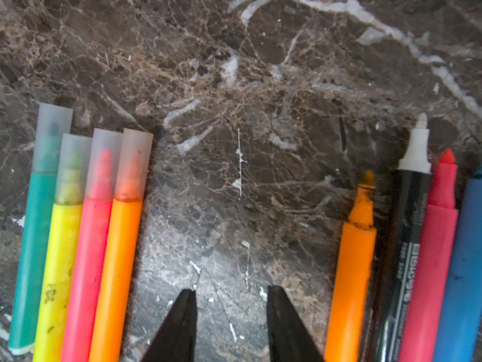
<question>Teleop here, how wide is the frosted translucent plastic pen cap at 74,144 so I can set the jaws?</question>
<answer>0.6 inches</answer>
